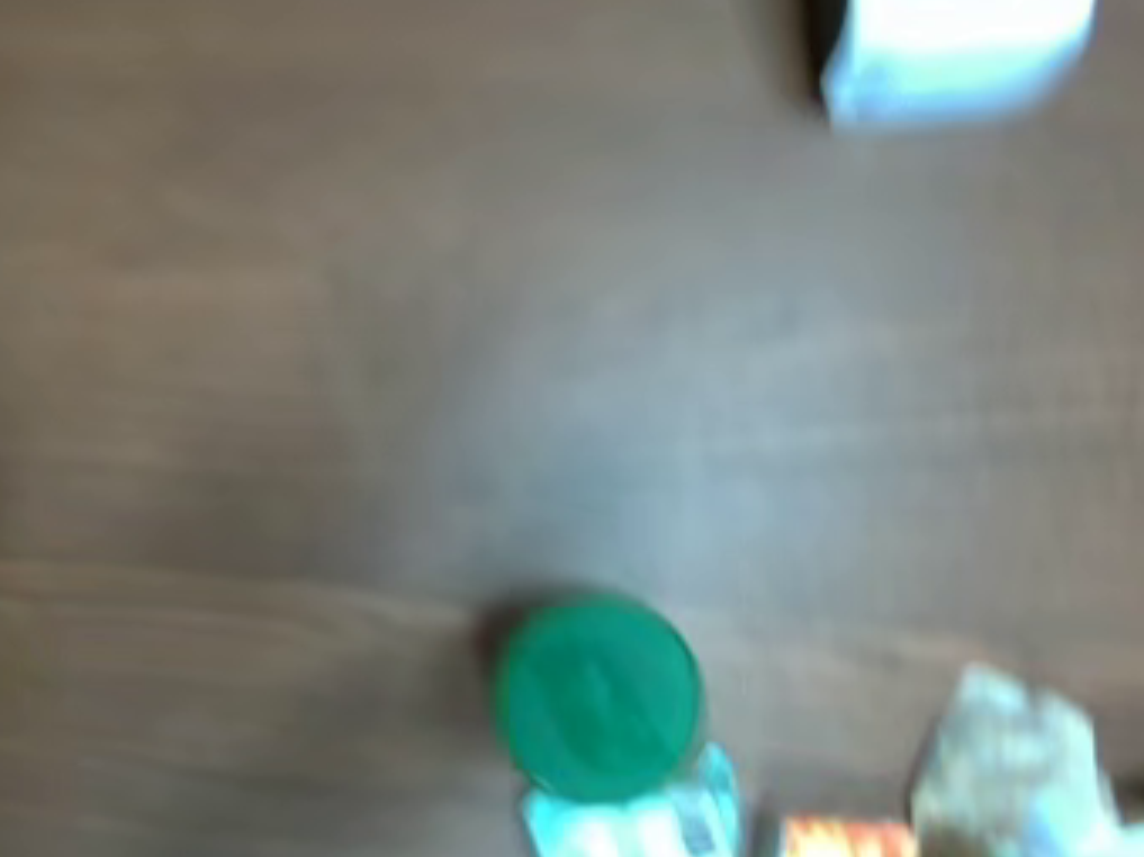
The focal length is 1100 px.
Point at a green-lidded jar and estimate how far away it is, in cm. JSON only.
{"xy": [595, 666], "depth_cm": 34.3}
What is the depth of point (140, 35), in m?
0.441
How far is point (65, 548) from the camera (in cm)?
42.3
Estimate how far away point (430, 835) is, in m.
0.419
